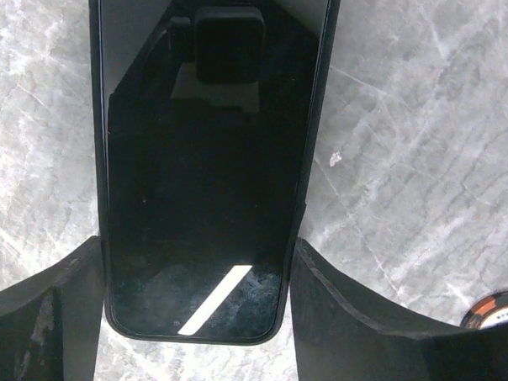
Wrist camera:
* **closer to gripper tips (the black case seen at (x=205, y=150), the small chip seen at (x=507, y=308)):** the black case
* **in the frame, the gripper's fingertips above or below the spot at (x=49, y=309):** above
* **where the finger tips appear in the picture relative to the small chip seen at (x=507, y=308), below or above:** above
